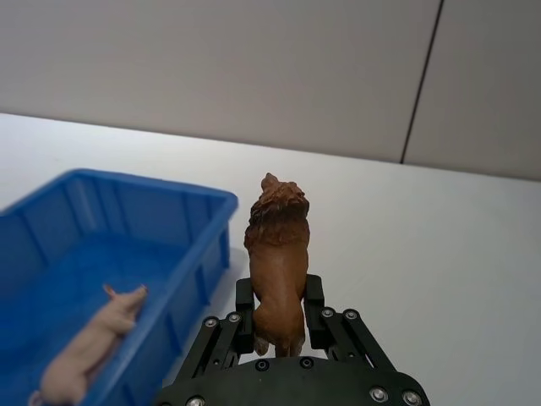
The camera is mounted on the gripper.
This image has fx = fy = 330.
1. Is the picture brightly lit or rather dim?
Rather dim
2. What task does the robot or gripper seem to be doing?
Sorting toy animals into a bin
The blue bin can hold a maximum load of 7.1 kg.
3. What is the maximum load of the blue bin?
The blue bin can hold at most 7.1 kg.
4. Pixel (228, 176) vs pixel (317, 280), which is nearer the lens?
pixel (317, 280)
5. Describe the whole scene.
A black gripper holds a brown toy lion above a white surface. To the left is a blue plastic bin with a pinkish toy pig in it. A plain pale wall or panel with a dark vertical seam is in the background.
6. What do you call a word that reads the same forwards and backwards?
A palindrome
